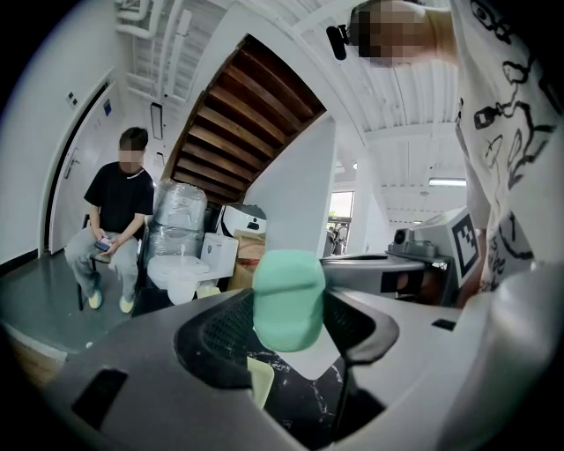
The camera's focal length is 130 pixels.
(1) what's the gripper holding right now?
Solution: a green, rounded block that looks like soap
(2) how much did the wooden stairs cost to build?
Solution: can't tell from the photo
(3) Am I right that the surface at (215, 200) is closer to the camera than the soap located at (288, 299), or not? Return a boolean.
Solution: False
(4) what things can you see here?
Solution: there's a green soap-like block in a gripper, a pale yellow dish, a dark marbled surface, two people, a white door, wooden stairs, plastic-wrapped bundles and a brown paper bag.
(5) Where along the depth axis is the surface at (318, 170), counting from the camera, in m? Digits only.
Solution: 1.46
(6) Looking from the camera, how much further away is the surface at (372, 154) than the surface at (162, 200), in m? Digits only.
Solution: 0.98
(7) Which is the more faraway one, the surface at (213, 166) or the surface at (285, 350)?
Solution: surface at (213, 166)
